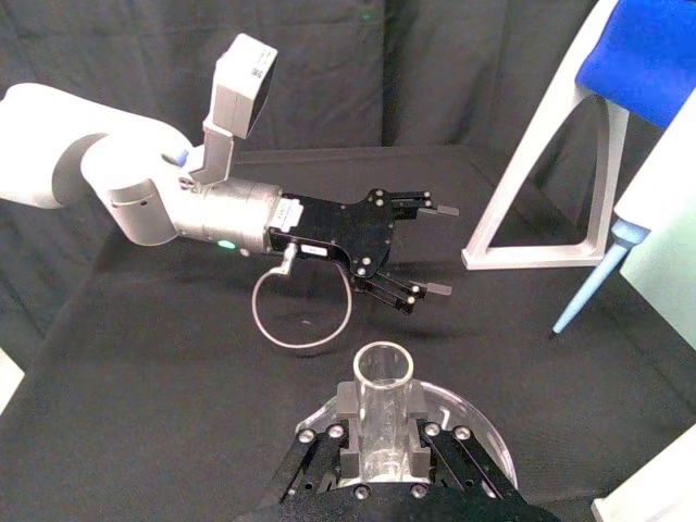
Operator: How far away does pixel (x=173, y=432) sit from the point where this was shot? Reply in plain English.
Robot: Seen from the camera, pixel (x=173, y=432) lies at a depth of 32.4 centimetres.
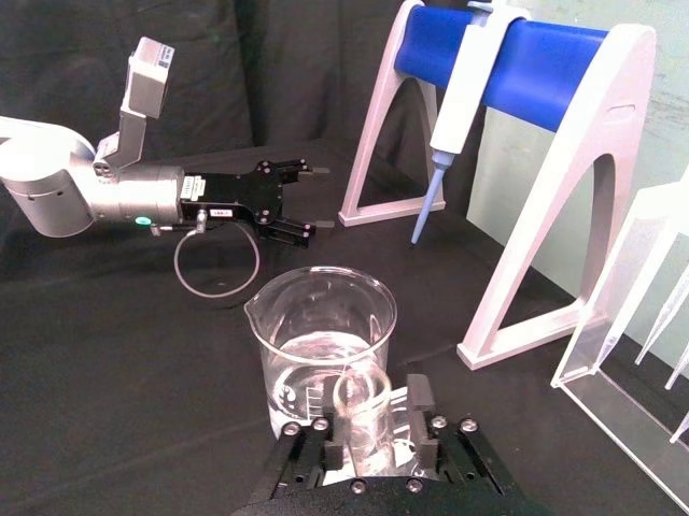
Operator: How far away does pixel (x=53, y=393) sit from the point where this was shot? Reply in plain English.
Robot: Seen from the camera, pixel (x=53, y=393) lies at a depth of 35.6 centimetres.
